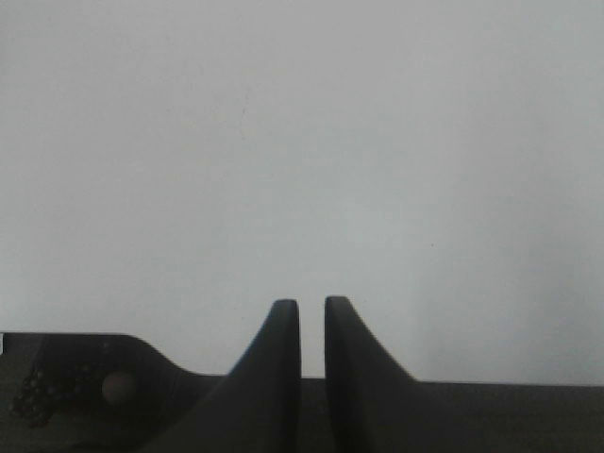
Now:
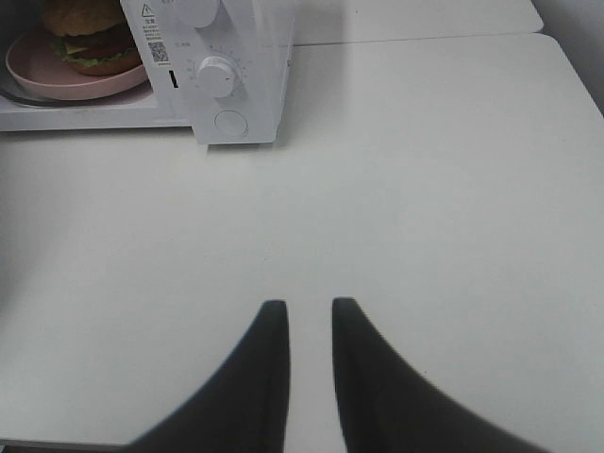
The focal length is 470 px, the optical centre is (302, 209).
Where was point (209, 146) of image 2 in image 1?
out of view
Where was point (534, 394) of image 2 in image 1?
[555, 266]
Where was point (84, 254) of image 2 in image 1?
[17, 111]
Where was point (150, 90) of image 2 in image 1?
out of view
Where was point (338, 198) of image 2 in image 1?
[330, 21]
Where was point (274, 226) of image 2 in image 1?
[249, 66]
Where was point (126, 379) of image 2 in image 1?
[96, 264]
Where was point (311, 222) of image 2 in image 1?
[297, 57]
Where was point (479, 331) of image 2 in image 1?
[499, 194]
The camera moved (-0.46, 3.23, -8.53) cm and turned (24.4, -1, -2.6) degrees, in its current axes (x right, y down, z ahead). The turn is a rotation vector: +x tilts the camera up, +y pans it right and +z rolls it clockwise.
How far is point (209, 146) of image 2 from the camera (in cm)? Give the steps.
In image 1: out of view, so can't triangulate
Estimated depth: about 56.8 cm
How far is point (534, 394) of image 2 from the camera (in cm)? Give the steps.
In image 1: (555, 266)
Lens distortion: small
Corrected for the turn = (555, 266) rotated by (-24.4, 1, 2.6) degrees = (602, 512)
Disparity in y = 512 - 394 = 118 px
Pixels from centre = 512 - 209 = 303 px
Depth = (focal length * move down - pixels from centre * move ahead) / disparity = (470 * 3.23 - 303 * (-8.53)) / 118 = (1518.1 - (-2584.59)) / 118 = 4102.69 / 118 = 34.8 cm
